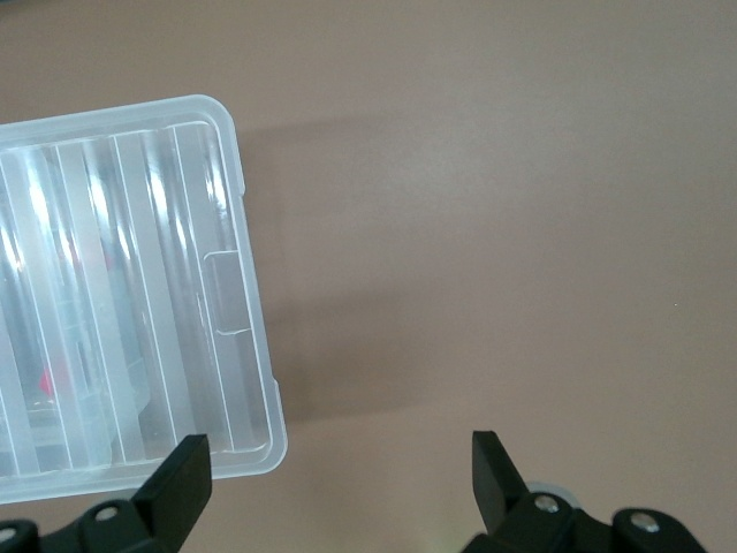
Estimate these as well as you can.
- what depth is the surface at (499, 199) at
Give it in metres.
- 0.599 metres
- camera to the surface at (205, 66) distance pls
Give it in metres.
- 0.588 metres
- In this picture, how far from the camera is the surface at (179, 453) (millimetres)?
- 135 millimetres
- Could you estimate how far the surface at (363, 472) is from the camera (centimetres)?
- 64.6 centimetres
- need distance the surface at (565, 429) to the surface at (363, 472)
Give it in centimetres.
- 29.7 centimetres
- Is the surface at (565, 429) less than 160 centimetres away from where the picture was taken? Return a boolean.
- true
